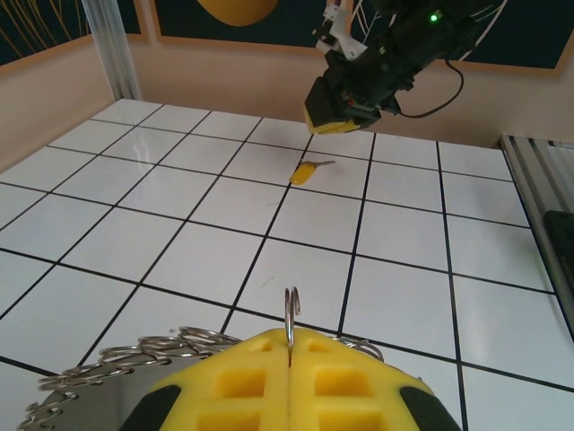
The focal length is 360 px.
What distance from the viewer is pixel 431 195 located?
467 millimetres

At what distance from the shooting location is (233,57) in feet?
2.12

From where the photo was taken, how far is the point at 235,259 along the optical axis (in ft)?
1.24

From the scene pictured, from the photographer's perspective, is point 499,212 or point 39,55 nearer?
point 499,212

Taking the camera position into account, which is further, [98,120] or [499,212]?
[98,120]

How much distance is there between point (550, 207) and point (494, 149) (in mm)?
149

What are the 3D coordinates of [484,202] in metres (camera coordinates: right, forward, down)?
(0.258, 0.456, -0.019)

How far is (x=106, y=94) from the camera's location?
2.338ft

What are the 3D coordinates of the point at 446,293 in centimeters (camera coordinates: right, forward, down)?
(15.7, 34.5, 7.4)

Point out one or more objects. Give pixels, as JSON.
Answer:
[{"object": "keyring", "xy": [290, 310]}]

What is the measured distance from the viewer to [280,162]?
524 millimetres

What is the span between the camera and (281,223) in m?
0.42

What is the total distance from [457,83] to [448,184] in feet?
0.65

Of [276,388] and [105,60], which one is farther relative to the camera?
[105,60]

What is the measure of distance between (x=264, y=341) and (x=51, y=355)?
29.7cm

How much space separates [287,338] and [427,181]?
1.505ft

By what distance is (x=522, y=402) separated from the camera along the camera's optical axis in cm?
26.8

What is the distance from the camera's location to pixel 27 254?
14.97 inches
